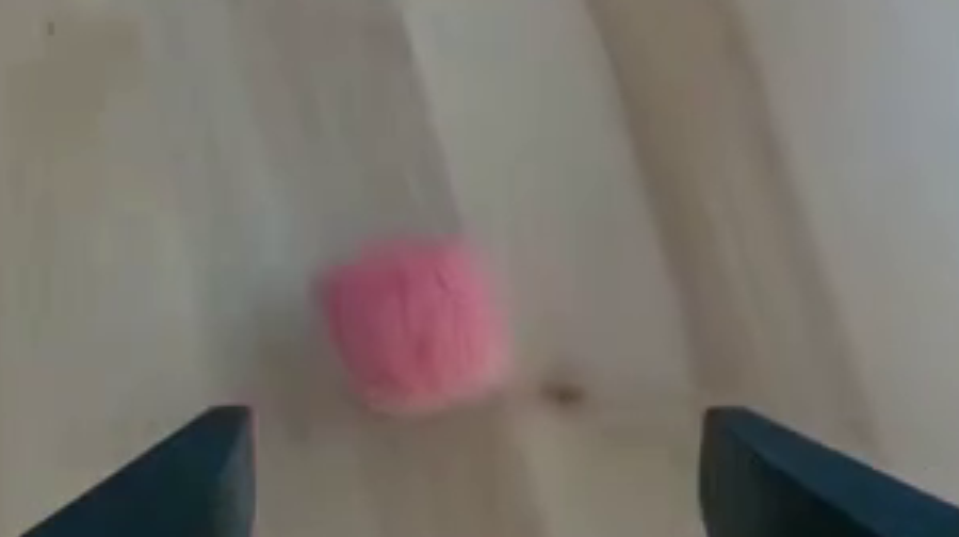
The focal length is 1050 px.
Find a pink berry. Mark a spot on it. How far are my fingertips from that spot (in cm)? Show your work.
Where the fingertips would meet: pixel (510, 455), depth ≈ 10.9 cm
Pink berry: pixel (413, 321), depth ≈ 15.7 cm
Forward = object depth - fingertip depth = 15.7 - 10.9 = 4.8 cm
Right of the fingertips ≈ -1.0 cm
Down from the fingertips ≈ -1.2 cm
Total distance = √(forward² + right² + down²) = √(4.8² + (-1.0)² + (-1.2)²) = 5.0 cm
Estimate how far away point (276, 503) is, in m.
0.170
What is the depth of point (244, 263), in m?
0.172
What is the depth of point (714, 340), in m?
0.173
